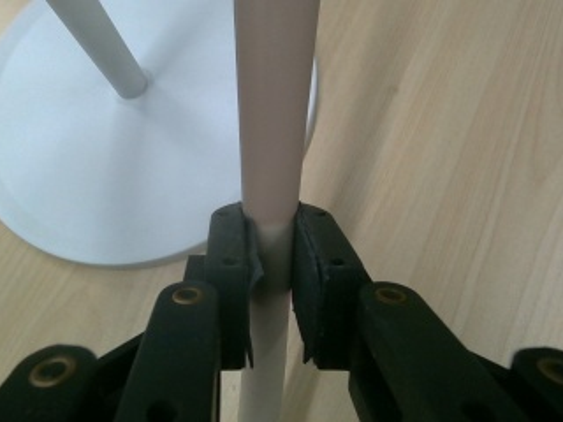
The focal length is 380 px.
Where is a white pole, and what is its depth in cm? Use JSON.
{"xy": [106, 51], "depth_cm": 18.5}
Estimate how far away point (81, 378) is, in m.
0.055
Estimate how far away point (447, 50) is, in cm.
21.1
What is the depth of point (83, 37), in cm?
17.4
